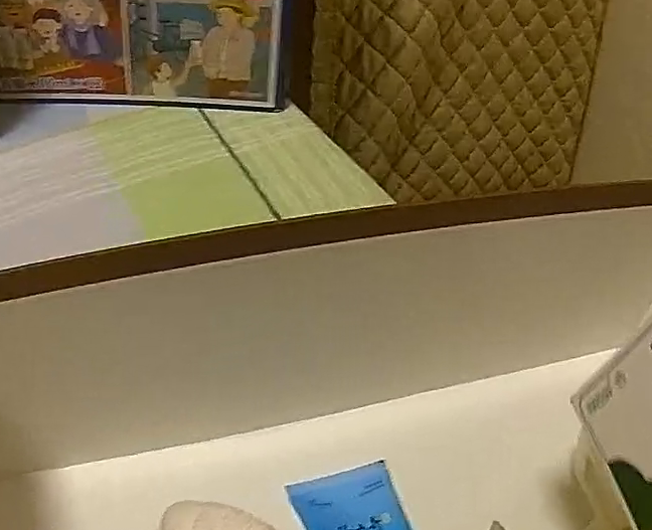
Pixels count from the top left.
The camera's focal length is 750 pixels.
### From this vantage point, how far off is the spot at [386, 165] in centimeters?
71.3 cm.

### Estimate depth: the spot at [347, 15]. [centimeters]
60.9 cm.

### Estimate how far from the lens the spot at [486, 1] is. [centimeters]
68.8 cm.

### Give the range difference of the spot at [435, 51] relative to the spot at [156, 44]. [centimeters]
20.2 cm.

